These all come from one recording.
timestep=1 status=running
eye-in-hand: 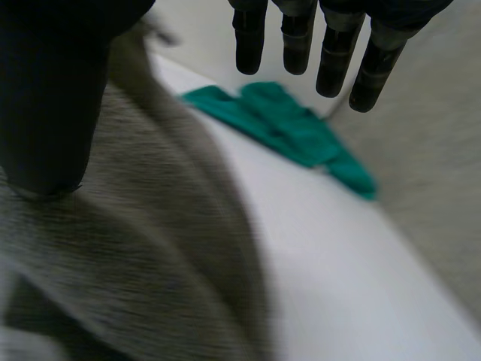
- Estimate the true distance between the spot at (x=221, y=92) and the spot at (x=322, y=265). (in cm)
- Around 39.2 cm.
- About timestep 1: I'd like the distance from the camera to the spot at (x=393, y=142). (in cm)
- Around 66.6 cm.
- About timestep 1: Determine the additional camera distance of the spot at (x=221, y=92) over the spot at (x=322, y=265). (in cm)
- Around 25.4 cm.
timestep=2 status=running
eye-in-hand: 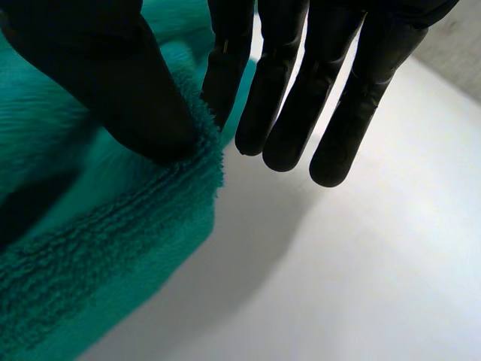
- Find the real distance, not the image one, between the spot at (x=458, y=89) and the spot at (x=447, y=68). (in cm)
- Around 4.5 cm.
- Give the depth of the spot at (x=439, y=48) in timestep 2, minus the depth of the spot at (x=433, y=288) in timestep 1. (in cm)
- 10.2 cm.
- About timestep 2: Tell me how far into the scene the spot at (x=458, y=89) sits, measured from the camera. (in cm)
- Around 56.2 cm.
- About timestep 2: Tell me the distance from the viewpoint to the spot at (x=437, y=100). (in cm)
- Around 44.3 cm.
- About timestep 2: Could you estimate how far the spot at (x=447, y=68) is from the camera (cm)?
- Around 56.2 cm.
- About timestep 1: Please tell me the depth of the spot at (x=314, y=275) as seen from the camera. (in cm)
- Around 31.4 cm.
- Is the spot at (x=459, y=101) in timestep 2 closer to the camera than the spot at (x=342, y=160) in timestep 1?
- Yes.
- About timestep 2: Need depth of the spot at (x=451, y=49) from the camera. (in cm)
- Around 54.8 cm.
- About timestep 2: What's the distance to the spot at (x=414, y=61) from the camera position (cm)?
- Around 56.5 cm.
